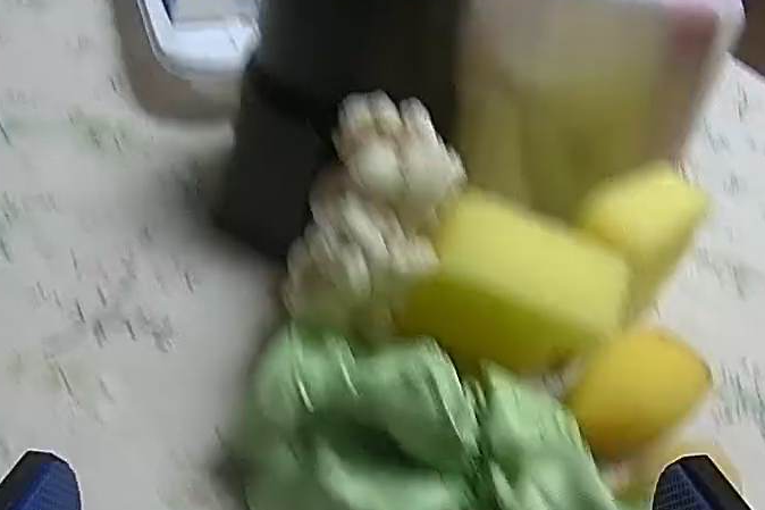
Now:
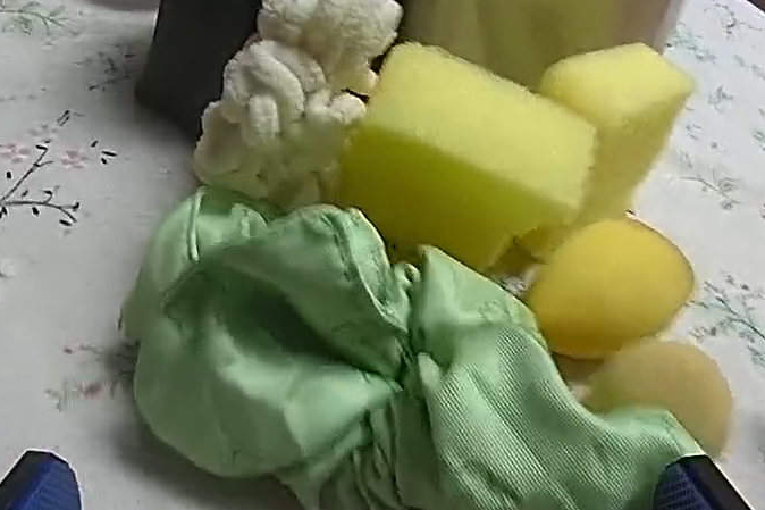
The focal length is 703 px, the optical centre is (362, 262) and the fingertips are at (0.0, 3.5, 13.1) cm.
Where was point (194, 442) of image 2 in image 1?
out of view
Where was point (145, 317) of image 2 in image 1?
[261, 444]
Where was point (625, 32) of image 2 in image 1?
[650, 152]
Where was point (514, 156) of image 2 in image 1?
[562, 290]
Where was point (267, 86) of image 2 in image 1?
[355, 242]
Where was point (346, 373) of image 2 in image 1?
[426, 479]
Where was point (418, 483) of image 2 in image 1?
out of view
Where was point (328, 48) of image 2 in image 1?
[402, 199]
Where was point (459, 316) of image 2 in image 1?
[521, 435]
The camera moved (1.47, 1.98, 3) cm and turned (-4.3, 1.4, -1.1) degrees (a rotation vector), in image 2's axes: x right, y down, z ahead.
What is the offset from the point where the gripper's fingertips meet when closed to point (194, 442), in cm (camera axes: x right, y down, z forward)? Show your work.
Match in image 1: out of view, so can't triangulate
Depth by eye: about 14.2 cm
Right of the camera: about -3.5 cm
Down from the camera: about 3.8 cm
From the fingertips = (right, down, depth) - fingertips = (-3.5, 3.8, 14.2) - (0.0, 3.5, 13.1) = (-3.5, 0.3, 1.1) cm
Would the fingertips close on that exact spot? maybe
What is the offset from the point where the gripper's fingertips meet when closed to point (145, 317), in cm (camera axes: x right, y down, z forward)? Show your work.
Match in image 1: (261, 444)
Lens distortion: small
Without the rotation = (261, 444) rotated by (4.3, -1.4, 1.1) degrees = (242, 387)
Shift in x = 242 - 145 = 97 px
Pixels from centre = 242 - 362 = -120 px
Depth = (focal length * move right - pixels from centre * move ahead) / shift = (703 * 1.47 - (-120) * 3) / 97 = (1033.41 - (-360)) / 97 = 1393.41 / 97 = 14.4 cm
Right of the camera: about -4.6 cm
Down from the camera: about 1.2 cm
From the fingertips = (right, down, depth) - fingertips = (-4.6, 1.2, 14.4) - (0.0, 3.5, 13.1) = (-4.6, -2.3, 1.3) cm
Would the fingertips close on that exact spot? no
